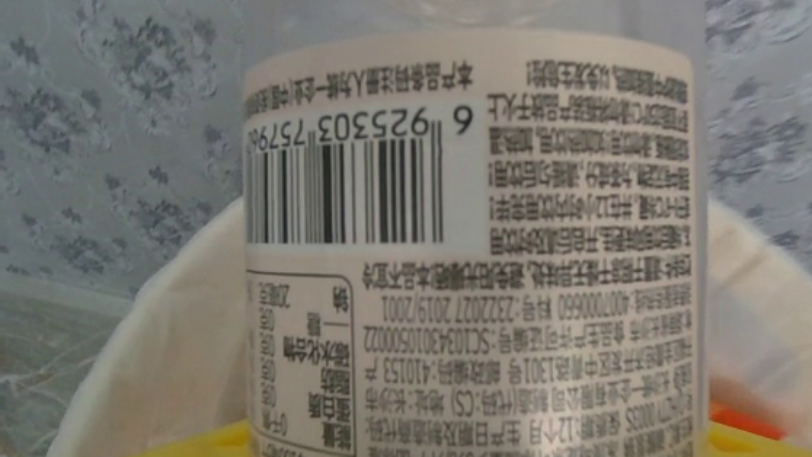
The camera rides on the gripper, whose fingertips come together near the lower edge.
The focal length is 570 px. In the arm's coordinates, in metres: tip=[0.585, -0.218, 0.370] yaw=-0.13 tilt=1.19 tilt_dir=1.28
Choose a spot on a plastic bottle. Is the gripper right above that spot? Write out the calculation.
Plastic bottle: at (472, 246)
Going straight down, the gripper lands at: (480, 447)
Offset right in the picture ≈ -0.020 m
Offset up in the picture ≈ -0.001 m
Picture right, in the arm's axes = (cos(yaw), sin(yaw)) = (cos(-0.13), sin(-0.13)) = (0.992, -0.130)
Picture up, in the arm's axes = (-sin(yaw), cos(yaw)) = (0.130, 0.992)
Move = offset right · picture right + offset up · picture up = -0.020 · (0.992, -0.130) + (-0.001) · (0.130, 0.992) = (-0.020, 0.002) m
New position = tip + move = (0.585, -0.218) + (-0.020, 0.002) = (0.565, -0.216) m
Distance to move = √((-0.020)² + 0.002²) = 0.02010 m
Lined up (within 0.02 m)? 0.02010 ≥ 0.02, so no
